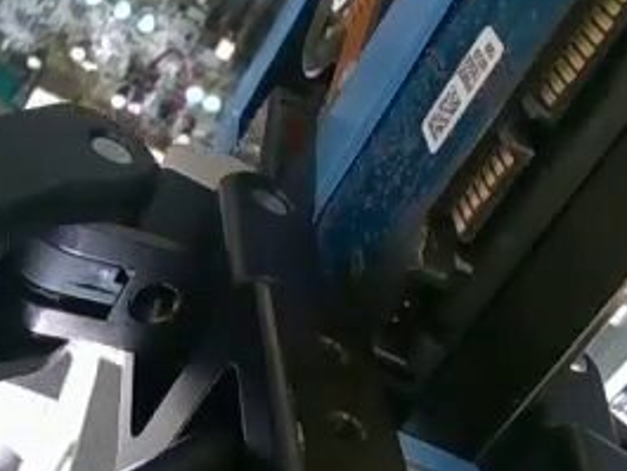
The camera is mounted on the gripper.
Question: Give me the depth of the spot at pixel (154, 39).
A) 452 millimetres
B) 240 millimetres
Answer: A

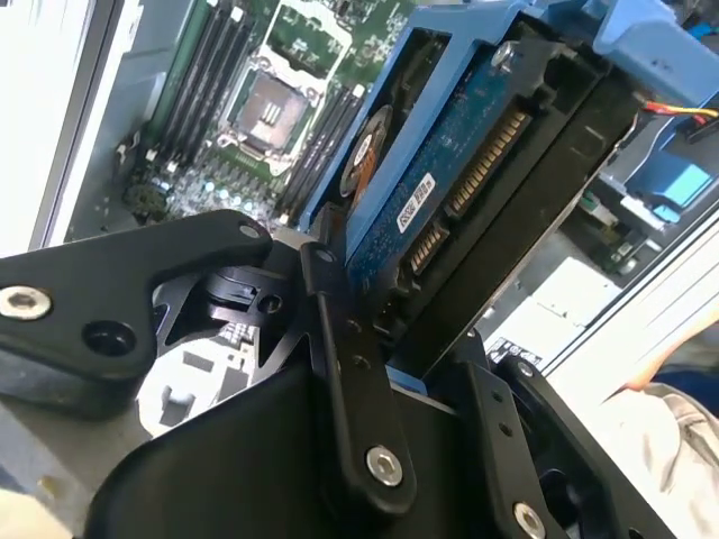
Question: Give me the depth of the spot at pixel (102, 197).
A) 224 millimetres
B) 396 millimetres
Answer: B

